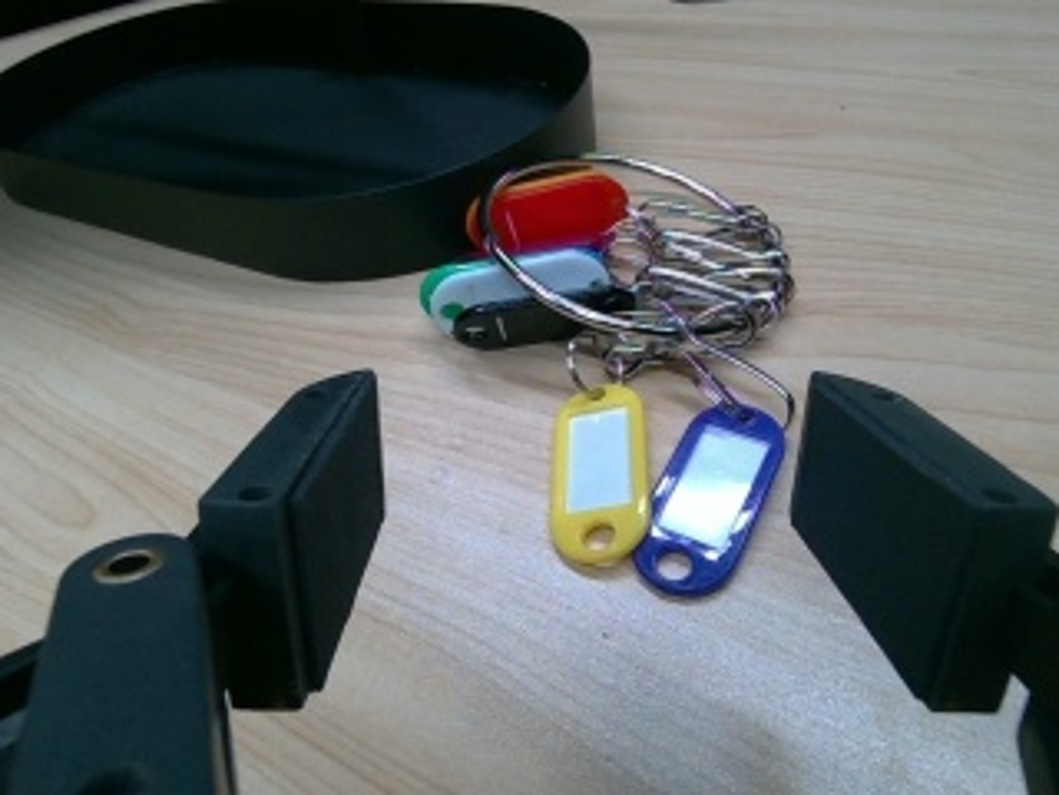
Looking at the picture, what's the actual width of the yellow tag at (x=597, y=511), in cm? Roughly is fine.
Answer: 2cm.
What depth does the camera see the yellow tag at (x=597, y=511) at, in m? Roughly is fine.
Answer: 0.15m.
